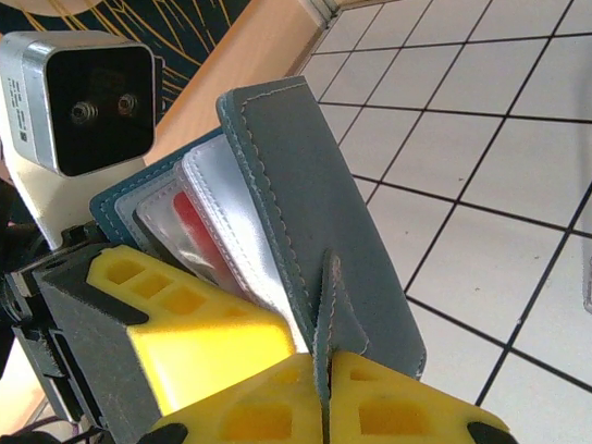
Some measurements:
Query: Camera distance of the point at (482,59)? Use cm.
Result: 46 cm
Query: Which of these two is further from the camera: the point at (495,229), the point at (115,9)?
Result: The point at (115,9)
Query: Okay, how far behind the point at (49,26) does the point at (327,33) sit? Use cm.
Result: 14 cm
